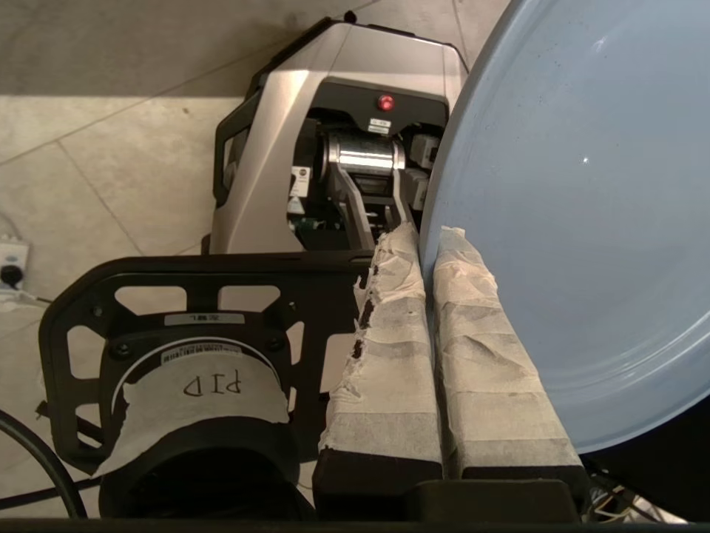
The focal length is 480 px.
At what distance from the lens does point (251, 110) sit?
0.855 m

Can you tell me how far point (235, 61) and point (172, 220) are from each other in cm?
38.0

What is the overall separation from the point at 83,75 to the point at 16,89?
0.389 feet

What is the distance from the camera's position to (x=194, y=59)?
0.995 metres

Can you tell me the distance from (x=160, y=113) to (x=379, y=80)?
476mm

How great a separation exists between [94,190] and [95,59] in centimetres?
26.5

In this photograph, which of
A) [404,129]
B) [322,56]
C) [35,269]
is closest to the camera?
[322,56]

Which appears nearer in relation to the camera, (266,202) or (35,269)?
(266,202)

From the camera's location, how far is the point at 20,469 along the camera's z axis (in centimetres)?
133.8

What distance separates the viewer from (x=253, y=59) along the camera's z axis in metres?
1.020

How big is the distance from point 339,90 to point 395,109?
4.53 inches

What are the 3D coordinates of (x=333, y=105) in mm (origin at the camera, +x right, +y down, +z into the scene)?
(-38, -287, 865)

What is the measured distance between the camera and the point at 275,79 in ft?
2.696

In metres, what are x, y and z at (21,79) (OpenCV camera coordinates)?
(-0.623, -0.349, 0.937)

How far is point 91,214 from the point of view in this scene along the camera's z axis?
108.0cm

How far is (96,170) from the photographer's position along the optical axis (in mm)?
1043

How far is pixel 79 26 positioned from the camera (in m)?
0.922

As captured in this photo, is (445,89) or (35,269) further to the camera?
(35,269)

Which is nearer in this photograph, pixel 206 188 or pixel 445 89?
pixel 445 89

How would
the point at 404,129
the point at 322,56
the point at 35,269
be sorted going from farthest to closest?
the point at 35,269 > the point at 404,129 > the point at 322,56

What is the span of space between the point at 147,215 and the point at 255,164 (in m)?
0.379

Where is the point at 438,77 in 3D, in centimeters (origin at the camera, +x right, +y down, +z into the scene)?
(15.8, -35.6, 90.1)

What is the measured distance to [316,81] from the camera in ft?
2.727
